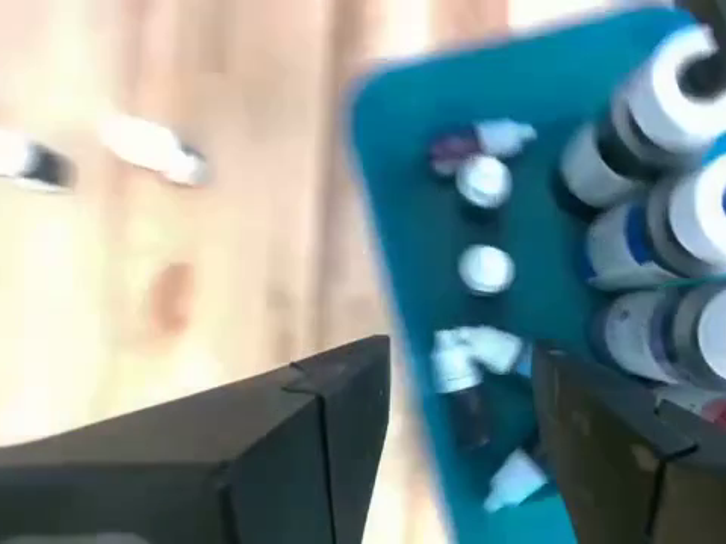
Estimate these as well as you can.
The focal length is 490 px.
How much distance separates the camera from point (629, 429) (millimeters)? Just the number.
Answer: 62
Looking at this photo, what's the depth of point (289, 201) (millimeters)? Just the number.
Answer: 219
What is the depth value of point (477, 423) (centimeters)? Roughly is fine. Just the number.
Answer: 19
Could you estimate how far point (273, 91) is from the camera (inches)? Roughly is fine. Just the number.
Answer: 9
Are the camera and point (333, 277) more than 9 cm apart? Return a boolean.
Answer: True
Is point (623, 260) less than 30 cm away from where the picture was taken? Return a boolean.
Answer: True
